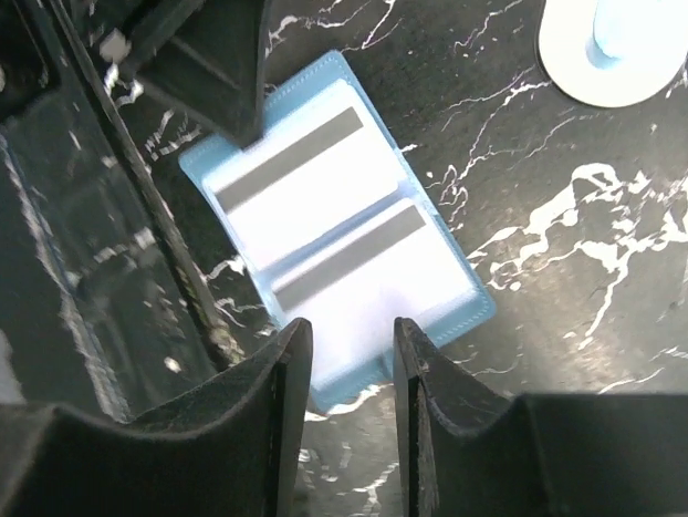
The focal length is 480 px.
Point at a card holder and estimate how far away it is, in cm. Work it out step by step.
Position in the image: (316, 196)
Opposite edges: (253, 281), (417, 180)
Size in the image = √((417 − 253)² + (281 − 180)²) = 193 px
Actual size ≈ 9.9 cm
Distance from the camera = focal length × actual size / size in the image = 480 × 9.9 / 193 = 24.6 cm
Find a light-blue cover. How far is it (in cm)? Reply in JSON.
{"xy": [330, 69], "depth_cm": 24.1}
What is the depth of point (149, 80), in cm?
19.5
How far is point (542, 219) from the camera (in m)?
0.24
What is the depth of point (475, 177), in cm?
24.7
